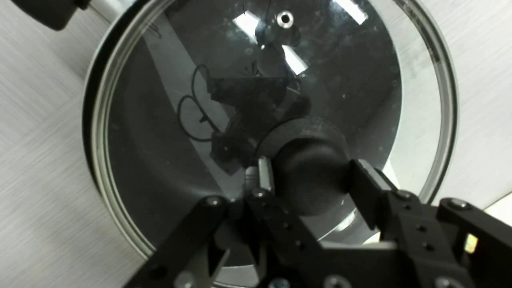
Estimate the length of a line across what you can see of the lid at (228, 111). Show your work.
Physical span ≈ 25.4 cm
Edge pixels: (91, 138), (451, 68)
Span in the image = √((451 - 91)² + (138 - 68)²) = 367 px
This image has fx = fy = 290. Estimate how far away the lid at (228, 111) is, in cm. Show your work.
Depth = focal length × physical span / span in the image = 290 × 25.4 / 367 = 20.1 cm
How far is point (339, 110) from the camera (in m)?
0.209
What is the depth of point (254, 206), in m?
0.117
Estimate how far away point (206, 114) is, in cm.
19.7
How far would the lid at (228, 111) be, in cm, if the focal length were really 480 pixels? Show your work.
Depth = focal length × physical span / span in the image = 480 × 25.4 / 367 = 33.2 cm
